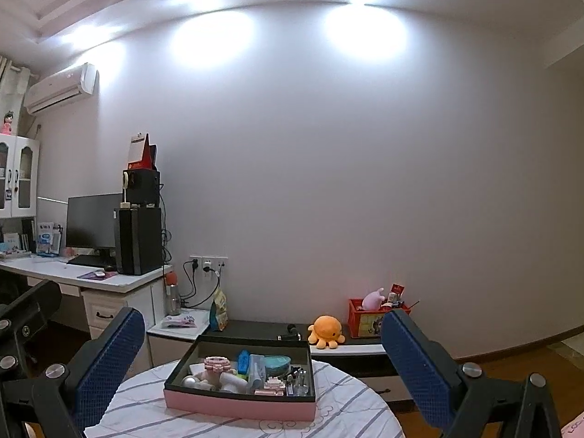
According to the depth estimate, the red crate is 5 feet from the camera.
